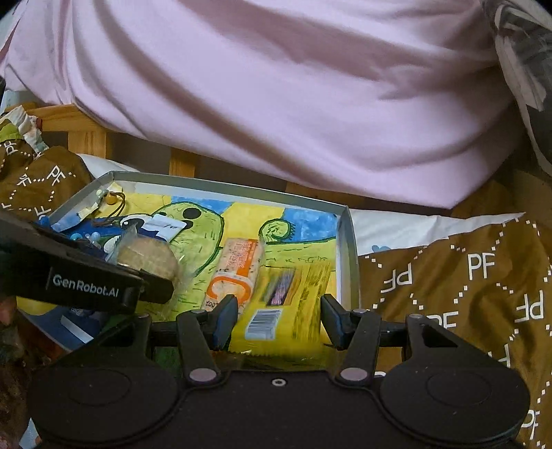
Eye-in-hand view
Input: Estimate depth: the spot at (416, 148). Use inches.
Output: 12.1 in
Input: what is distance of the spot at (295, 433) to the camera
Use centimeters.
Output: 3.9 cm
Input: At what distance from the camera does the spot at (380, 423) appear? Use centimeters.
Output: 3.9 cm
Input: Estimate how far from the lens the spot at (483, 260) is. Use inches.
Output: 7.7 in
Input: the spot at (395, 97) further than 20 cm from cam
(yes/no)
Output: yes
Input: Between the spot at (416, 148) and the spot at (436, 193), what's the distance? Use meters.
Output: 0.070 m
